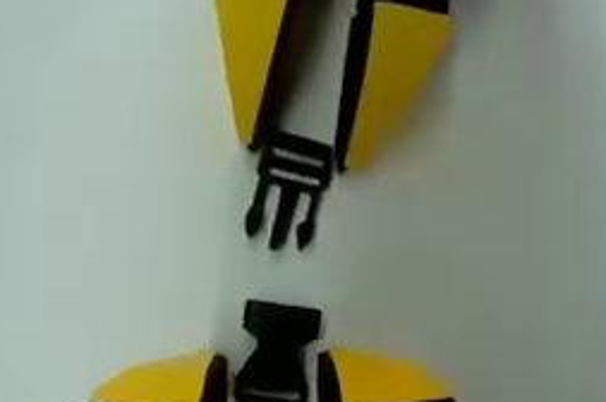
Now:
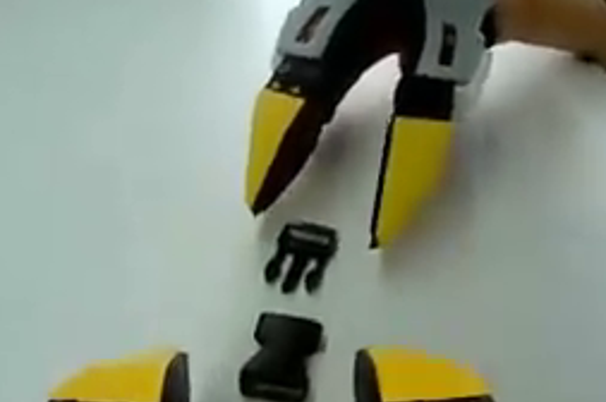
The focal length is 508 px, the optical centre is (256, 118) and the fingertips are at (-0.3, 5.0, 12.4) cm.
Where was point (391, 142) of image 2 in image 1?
[370, 34]
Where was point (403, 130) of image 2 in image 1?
[387, 19]
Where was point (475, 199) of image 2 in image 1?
[459, 55]
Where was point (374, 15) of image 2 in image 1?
out of view
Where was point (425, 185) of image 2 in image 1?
[414, 83]
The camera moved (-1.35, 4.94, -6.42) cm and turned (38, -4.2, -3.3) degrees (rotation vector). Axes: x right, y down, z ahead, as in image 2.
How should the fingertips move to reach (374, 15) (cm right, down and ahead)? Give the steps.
Same point in image 1: out of view, so can't triangulate
Estimated depth ≈ 23.4 cm
Right of the camera ≈ 5.6 cm
Down from the camera ≈ -4.9 cm
Offset = (right, down, depth) − fingertips = (5.6, -4.9, 23.4) − (-0.3, 5.0, 12.4) = (5.9, -9.9, 11.0) cm
Between the fingers? no
